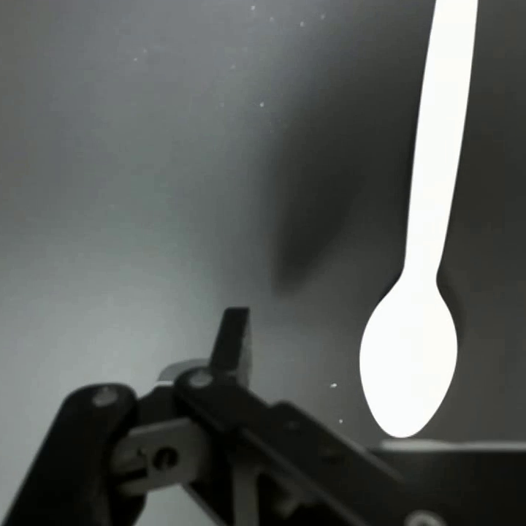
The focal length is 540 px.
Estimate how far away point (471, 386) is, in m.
0.19
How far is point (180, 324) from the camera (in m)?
0.19
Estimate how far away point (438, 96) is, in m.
0.16
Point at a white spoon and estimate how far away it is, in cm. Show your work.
Location: (409, 337)
Edge pixels: (403, 437), (424, 69)
Size in pixels = sqrt((424 - 403)**2 + (437 - 69)**2) = 369 px
Actual size ~ 12.1 cm
Distance = focal length * actual size / size in pixels = 540 * 12.1 / 369 = 17.7 cm
